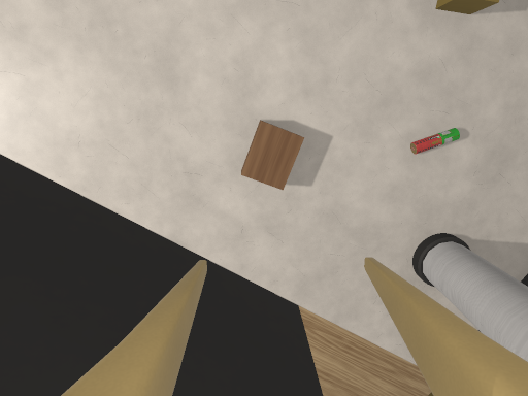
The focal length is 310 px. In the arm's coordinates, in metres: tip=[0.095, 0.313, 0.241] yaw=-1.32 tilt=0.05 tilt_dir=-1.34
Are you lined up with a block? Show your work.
Block: at (271, 155)
Spot straight below the gripper: (258, 161)
Gap right in the picture ≈ 0.018 m
Gap up in the picture ≈ 0.009 m
Picture right, in the arm's axes = (cos(yaw), sin(yaw)) = (cos(-1.32), sin(-1.32)) = (0.248, -0.969)
Picture up, in the arm's axes = (-sin(yaw), cos(yaw)) = (0.969, 0.248)
Move = gap right · picture right + gap up · picture up = 0.018 · (0.248, -0.969) + 0.009 · (0.969, 0.248) = (0.013, -0.015) m
Target = tip + move = (0.095, 0.313) + (0.013, -0.015) = (0.108, 0.298) m
Length of the move = √(0.013² + (-0.015)²) = 0.01985 m
Lined up (within 0.02 m)? 0.01985 < 0.02, so yes
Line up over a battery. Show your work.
Battery: at (434, 140)
Spot straight below the gripper: (258, 161)
Gap right in the picture ≈ 0.256 m
Gap up in the picture ≈ 0.021 m
Picture right, in the arm's axes = (cos(yaw), sin(yaw)) = (cos(-1.32), sin(-1.32)) = (0.248, -0.969)
Picture up, in the arm's axes = (-sin(yaw), cos(yaw)) = (0.969, 0.248)
Move = gap right · picture right + gap up · picture up = 0.256 · (0.248, -0.969) + 0.021 · (0.969, 0.248) = (0.084, -0.243) m
Target = tip + move = (0.095, 0.313) + (0.084, -0.243) = (0.179, 0.070) m
Length of the move = √(0.084² + (-0.243)²) = 0.257 m
Lined up before moving (within 0.02 m)? 0.257 ≥ 0.02, so no
